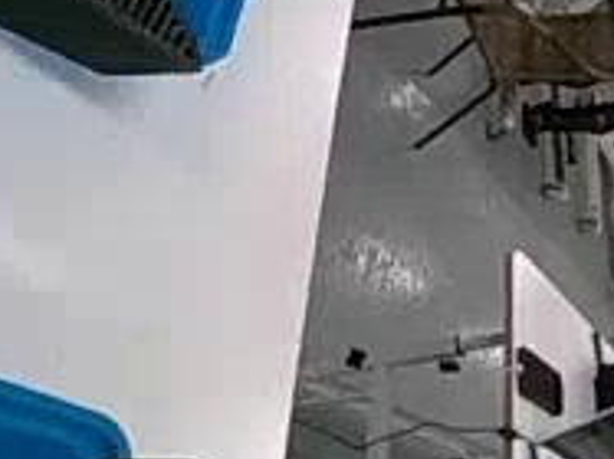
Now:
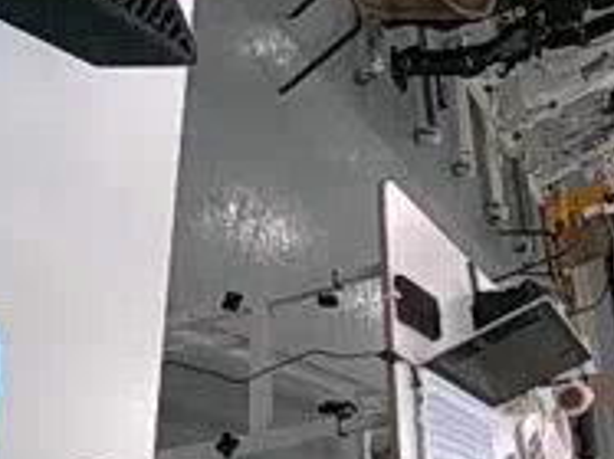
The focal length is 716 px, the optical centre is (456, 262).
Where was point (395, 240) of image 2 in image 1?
[521, 315]
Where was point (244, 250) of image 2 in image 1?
[370, 302]
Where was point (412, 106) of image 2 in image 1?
[541, 162]
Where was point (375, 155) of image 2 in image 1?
[503, 211]
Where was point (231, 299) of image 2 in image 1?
[355, 356]
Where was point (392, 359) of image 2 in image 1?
[510, 436]
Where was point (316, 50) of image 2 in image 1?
[452, 107]
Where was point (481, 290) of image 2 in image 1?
[605, 363]
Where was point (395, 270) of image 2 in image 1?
[519, 343]
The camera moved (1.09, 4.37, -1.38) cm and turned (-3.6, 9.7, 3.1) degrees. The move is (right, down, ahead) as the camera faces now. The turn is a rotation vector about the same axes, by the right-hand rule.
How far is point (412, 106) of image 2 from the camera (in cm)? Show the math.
Match in image 1: (541, 162)
Lens distortion: small
Without the rotation = (541, 162) rotated by (3.6, -9.7, -3.1) degrees = (413, 115)
Shift in y = 115 - 106 = 9 px, too small to triangulate
Estimated depth ~ 366.1 cm
